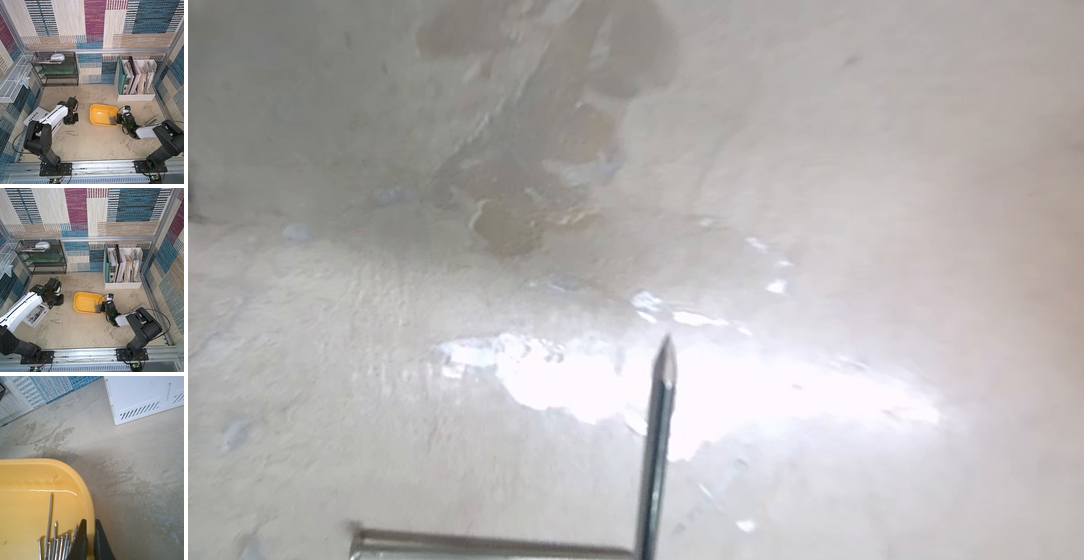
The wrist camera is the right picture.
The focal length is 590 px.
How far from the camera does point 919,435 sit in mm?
145

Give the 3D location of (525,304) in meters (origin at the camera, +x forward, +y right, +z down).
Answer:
(0.130, -0.025, 0.005)

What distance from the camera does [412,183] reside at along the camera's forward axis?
0.396 ft

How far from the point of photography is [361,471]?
0.14 m

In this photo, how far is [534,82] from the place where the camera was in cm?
11.5

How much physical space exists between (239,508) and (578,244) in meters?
0.11

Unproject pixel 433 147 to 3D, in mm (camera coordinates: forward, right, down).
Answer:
(118, -40, -24)

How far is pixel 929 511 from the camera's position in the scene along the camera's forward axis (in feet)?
0.50

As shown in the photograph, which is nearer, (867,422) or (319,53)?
(319,53)

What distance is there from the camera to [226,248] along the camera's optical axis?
124 mm

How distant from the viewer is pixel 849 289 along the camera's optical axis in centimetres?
13.1

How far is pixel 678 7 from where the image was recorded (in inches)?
4.37

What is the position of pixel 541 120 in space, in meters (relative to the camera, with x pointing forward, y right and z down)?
(0.117, -0.018, -0.029)

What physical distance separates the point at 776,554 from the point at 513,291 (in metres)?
0.10

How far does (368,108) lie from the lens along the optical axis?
0.12 m

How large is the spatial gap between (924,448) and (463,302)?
11.7cm

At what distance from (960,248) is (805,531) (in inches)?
3.09

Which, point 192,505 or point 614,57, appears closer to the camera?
point 614,57

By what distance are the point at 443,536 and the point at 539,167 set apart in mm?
94

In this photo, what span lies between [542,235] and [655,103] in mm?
34
